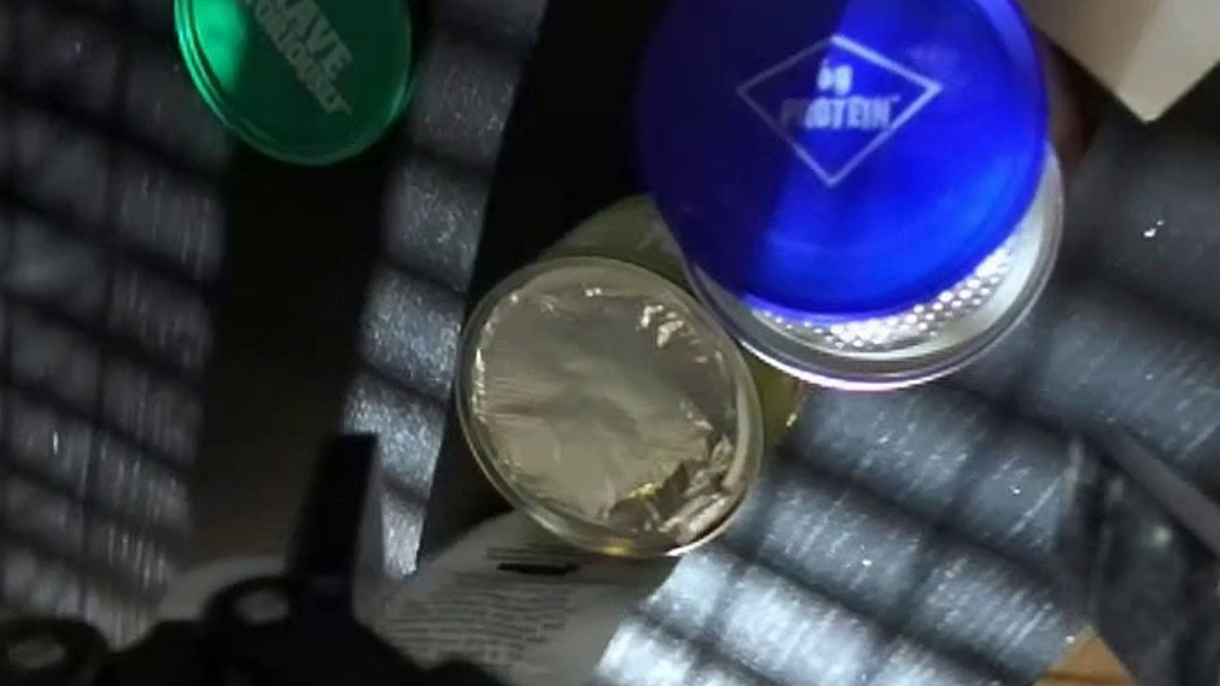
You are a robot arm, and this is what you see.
the depth at the jar, in cm? Relative to the camera, the jar sits at a depth of 27.6 centimeters.
gripper aperture needed for the foil-topped can, in cm? The width of the foil-topped can is 8.6 centimeters.
Estimate how far the foil-topped can at (610, 406) lies from the blue lid at (847, 116) in the physical scene. Use cm. The blue lid and the foil-topped can are 13.6 centimeters apart.
Let me know the depth of the foil-topped can. Use cm. The range from the camera to the foil-topped can is 32.9 centimeters.
Work out how far the blue lid is from the camera's viewpoint. Use cm. Seen from the camera, the blue lid lies at a depth of 20.8 centimeters.
